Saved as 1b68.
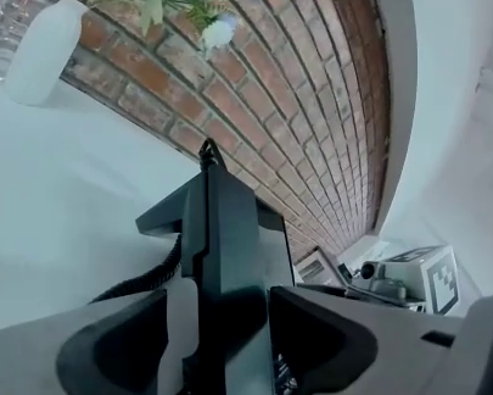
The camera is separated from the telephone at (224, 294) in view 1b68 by 9.4 cm.
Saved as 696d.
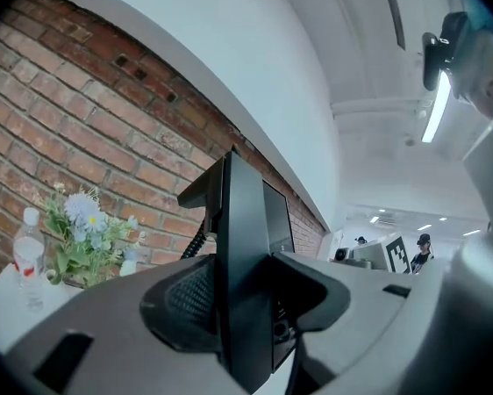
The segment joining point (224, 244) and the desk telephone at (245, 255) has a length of 1.9 cm.
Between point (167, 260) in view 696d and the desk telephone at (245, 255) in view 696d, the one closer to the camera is the desk telephone at (245, 255) in view 696d.
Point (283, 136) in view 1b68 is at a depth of 53.2 cm.
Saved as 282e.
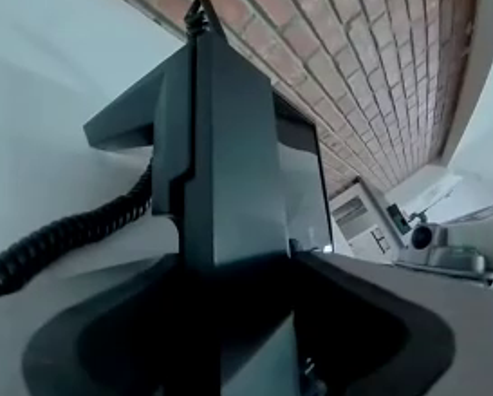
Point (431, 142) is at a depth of 175.0 cm.
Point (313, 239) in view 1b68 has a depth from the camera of 137.0 cm.
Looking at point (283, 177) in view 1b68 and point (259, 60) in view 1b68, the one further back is point (283, 177) in view 1b68.
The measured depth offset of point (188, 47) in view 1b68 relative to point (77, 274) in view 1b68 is 18.4 cm.
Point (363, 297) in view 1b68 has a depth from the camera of 16.8 cm.
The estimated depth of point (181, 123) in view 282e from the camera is 10.0 cm.
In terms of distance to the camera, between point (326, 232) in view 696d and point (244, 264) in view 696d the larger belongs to point (326, 232) in view 696d.
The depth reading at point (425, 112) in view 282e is 119.0 cm.
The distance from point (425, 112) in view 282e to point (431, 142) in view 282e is 70.7 cm.
